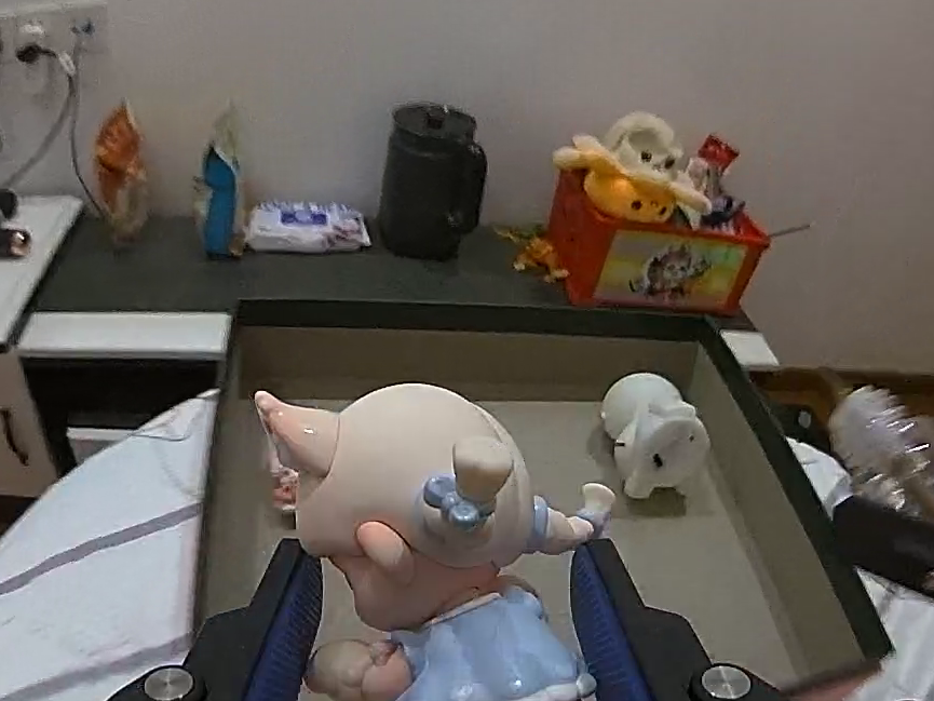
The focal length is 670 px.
Question: From the camera's view, which of left or right makes the statement 'the bottle located at x=904, y=457 lies to the ___ of the doll' untrue?
Answer: Left

Question: If I tell you to grab whichever is farther left in the image, which do you take, the doll or the bottle located at x=904, y=457?
Answer: The doll

